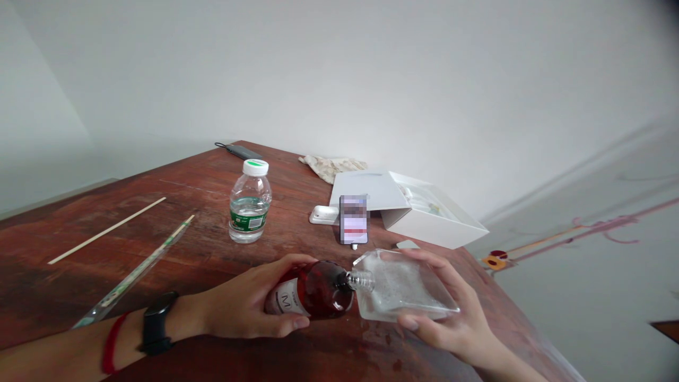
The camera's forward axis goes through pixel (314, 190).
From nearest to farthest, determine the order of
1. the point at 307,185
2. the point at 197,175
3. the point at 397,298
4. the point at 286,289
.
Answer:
the point at 397,298 → the point at 286,289 → the point at 197,175 → the point at 307,185

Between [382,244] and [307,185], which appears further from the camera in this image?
[307,185]

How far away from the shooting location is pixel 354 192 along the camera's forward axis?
0.528 meters

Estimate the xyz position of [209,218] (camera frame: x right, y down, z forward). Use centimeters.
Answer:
(-22.9, 8.1, 36.2)

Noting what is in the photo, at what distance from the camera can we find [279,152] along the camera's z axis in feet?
2.814

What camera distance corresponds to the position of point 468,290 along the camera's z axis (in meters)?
0.169

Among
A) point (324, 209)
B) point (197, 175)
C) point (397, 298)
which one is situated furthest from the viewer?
point (197, 175)

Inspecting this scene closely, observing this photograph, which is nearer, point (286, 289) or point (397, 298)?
point (397, 298)

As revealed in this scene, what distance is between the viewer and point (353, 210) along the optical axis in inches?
15.78

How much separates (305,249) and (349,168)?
0.544m

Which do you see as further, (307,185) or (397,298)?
(307,185)

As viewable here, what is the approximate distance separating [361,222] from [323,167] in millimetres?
402

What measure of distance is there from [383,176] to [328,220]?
0.328 meters

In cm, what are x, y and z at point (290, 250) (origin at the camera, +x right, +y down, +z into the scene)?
(-4.8, 16.6, 34.4)

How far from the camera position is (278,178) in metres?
0.610

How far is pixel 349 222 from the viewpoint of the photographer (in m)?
0.393

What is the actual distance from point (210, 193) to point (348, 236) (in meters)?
0.379

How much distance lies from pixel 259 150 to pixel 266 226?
602 millimetres

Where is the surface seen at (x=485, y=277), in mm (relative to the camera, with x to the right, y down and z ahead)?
(442, 299, 426)

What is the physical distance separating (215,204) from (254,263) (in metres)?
0.215

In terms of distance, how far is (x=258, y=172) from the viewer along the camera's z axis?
0.225 metres

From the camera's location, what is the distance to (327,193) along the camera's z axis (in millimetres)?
591

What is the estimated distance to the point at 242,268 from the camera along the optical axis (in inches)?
11.10
